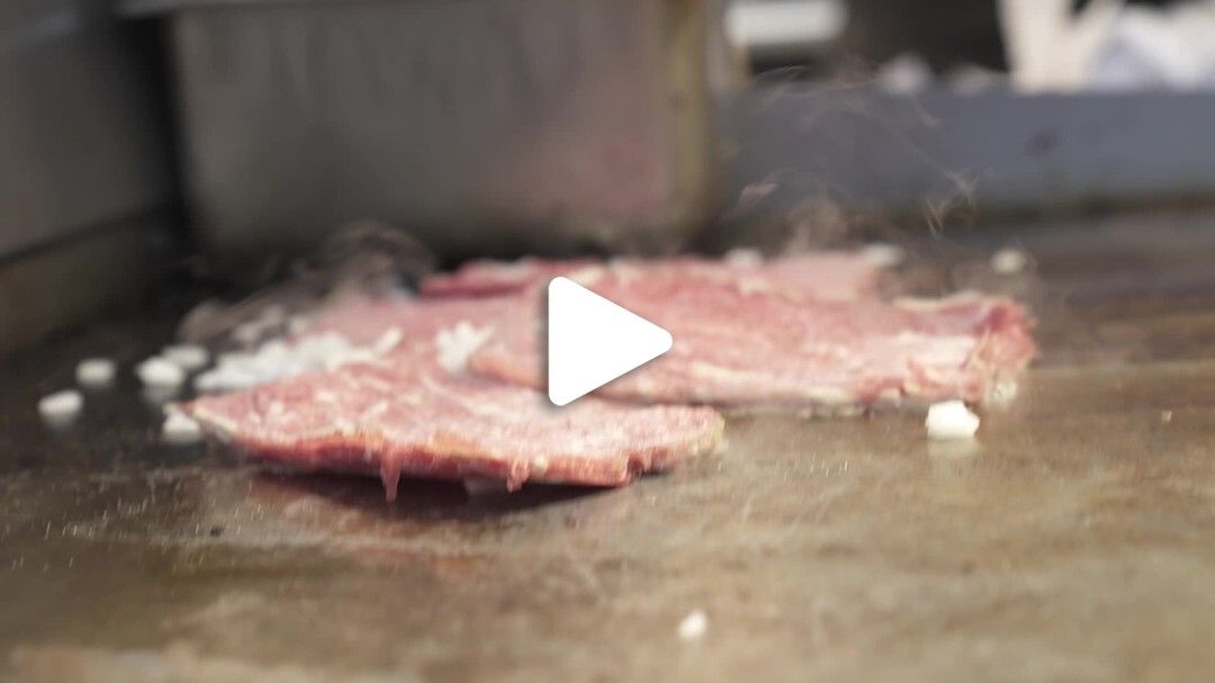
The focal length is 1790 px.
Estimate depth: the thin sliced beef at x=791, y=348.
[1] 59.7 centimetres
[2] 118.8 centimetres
1
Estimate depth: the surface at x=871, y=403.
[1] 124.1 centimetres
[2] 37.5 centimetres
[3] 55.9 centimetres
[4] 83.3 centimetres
3
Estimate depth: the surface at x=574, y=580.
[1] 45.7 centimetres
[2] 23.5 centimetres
1
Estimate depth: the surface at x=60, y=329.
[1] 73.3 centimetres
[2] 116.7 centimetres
1
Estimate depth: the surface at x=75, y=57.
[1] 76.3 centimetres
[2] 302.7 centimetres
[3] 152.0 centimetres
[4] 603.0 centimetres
1
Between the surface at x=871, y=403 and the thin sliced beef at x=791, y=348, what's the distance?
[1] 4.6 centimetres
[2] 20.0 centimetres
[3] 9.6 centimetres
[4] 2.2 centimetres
1
